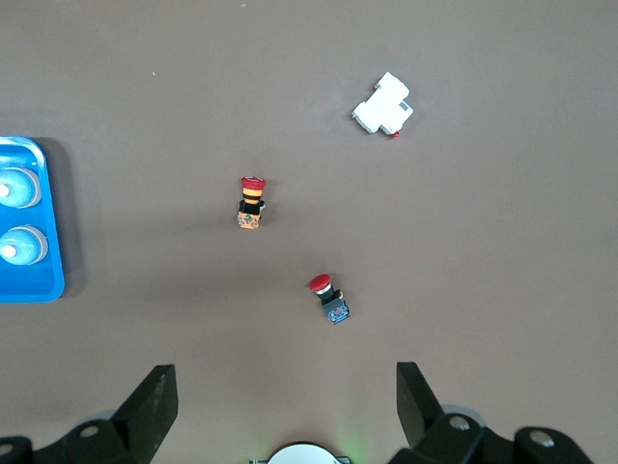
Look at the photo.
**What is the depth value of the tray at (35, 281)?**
62.0 centimeters

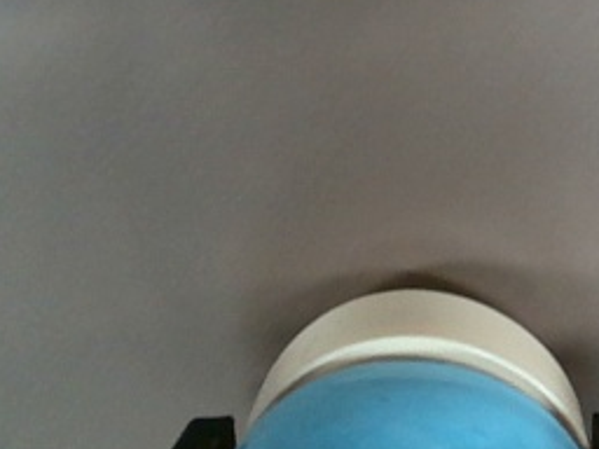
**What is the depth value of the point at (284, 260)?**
15.7 centimeters

